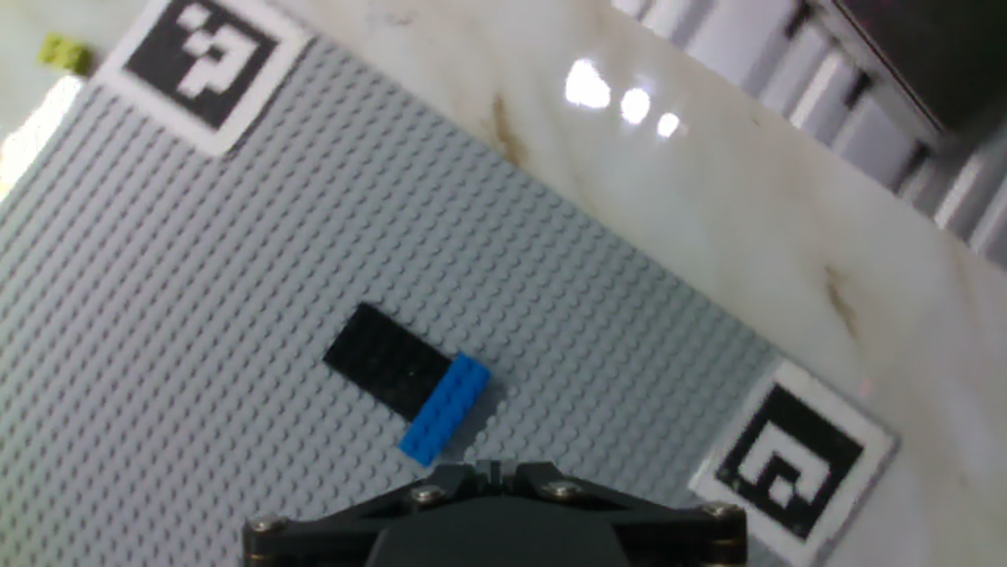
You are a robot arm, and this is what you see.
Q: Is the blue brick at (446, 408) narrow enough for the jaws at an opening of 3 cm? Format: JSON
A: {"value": true}
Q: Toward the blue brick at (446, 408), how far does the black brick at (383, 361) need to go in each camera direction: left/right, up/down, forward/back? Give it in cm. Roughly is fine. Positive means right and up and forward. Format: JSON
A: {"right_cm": 3, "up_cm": -2, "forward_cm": 0}
